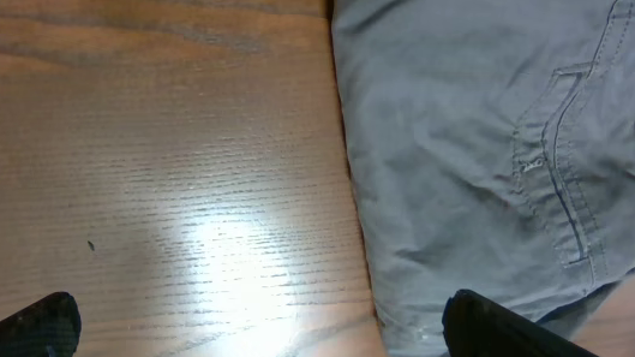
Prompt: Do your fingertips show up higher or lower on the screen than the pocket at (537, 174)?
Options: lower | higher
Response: lower

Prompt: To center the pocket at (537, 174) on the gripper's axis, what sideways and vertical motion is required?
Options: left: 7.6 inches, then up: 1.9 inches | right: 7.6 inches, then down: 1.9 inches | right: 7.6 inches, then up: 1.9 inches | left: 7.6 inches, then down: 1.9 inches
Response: right: 7.6 inches, then down: 1.9 inches

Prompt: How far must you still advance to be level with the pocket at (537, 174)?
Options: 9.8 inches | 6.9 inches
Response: 6.9 inches

